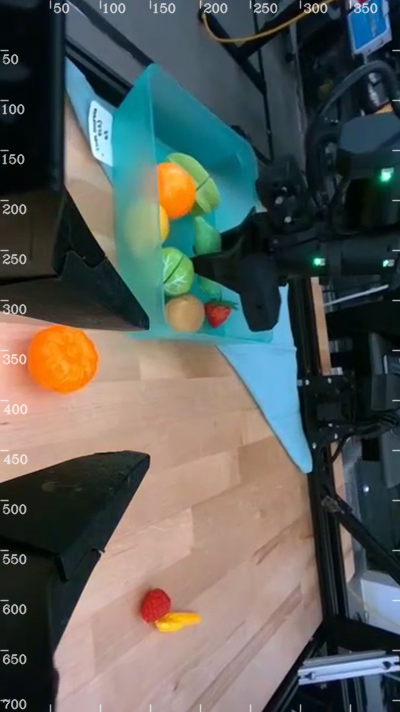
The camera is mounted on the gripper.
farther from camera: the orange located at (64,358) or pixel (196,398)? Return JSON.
{"result": "pixel (196,398)"}

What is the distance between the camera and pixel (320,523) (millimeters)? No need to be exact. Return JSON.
{"result_mm": 604}

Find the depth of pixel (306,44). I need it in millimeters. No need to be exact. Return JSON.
{"result_mm": 3194}

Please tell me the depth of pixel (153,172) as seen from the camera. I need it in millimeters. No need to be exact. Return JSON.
{"result_mm": 316}

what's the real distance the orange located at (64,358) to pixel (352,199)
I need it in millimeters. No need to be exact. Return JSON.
{"result_mm": 254}

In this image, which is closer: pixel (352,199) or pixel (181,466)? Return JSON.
{"result": "pixel (352,199)"}

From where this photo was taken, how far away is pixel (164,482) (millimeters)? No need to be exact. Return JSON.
{"result_mm": 363}

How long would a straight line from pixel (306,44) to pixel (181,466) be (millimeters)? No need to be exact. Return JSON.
{"result_mm": 4110}

